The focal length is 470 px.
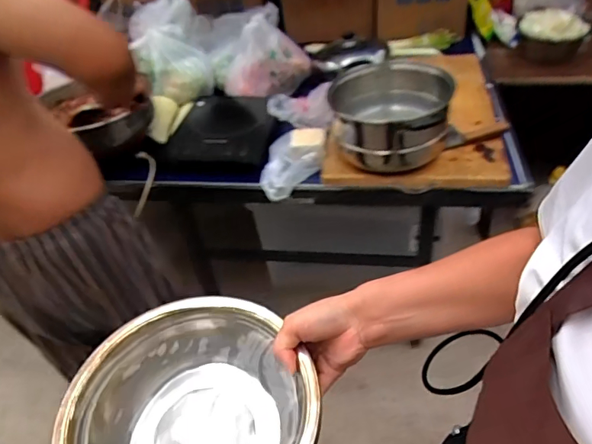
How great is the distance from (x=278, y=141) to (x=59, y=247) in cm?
54.3

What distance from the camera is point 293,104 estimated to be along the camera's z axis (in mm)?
1154

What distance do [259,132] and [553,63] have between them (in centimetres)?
93.7

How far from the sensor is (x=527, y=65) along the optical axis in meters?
1.422

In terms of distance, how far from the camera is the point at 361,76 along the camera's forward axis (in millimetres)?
1158

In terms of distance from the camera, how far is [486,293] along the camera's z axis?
0.446 meters

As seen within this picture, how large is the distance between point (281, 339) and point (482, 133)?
0.869 meters

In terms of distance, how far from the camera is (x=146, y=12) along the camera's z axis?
146.4 cm

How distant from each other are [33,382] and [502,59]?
1813 mm

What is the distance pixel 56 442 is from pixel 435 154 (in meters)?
0.884

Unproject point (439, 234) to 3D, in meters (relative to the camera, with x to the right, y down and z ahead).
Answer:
(0.369, 0.032, 1.210)

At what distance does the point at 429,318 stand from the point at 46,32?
0.624 meters

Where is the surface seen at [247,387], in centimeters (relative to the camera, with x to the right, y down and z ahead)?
(-5.3, 18.1, 51.5)

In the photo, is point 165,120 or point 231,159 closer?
point 231,159

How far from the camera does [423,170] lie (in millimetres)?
1038

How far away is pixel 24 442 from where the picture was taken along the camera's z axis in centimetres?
139.4

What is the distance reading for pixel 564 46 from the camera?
1.486 m

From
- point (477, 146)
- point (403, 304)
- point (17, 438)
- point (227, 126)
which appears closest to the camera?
point (403, 304)

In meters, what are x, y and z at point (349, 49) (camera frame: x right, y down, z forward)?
(0.158, -0.508, 1.384)

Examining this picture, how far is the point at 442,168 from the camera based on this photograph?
3.544 ft

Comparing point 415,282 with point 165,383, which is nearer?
point 415,282

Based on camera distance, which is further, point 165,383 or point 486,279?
point 165,383

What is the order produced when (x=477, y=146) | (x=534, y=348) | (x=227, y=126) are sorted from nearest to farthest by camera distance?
1. (x=534, y=348)
2. (x=477, y=146)
3. (x=227, y=126)
